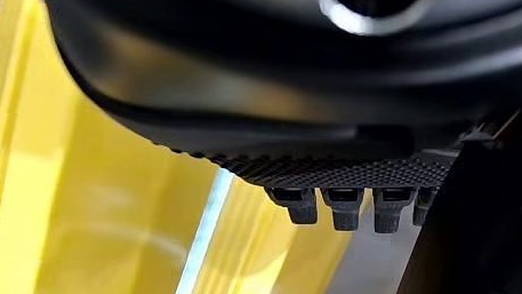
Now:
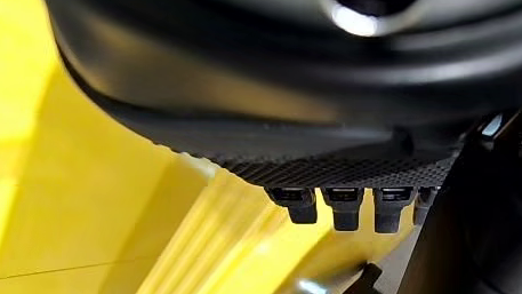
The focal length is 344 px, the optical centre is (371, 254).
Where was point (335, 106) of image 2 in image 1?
on the gripper
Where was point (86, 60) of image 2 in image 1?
on the gripper
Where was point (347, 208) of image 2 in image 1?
on the gripper
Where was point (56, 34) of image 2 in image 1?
on the gripper
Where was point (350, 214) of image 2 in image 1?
on the gripper
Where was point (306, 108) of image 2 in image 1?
on the gripper
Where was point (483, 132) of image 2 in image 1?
on the gripper
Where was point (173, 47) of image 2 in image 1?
on the gripper
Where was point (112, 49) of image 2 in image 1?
on the gripper
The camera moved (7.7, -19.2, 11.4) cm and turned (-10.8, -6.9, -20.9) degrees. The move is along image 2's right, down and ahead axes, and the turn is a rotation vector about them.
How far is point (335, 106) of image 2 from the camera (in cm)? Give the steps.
In image 1: it moves with the camera, so can't triangulate
Depth ≈ 4.8 cm
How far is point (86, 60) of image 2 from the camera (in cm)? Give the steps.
In image 1: it moves with the camera, so can't triangulate
Depth ≈ 4.7 cm
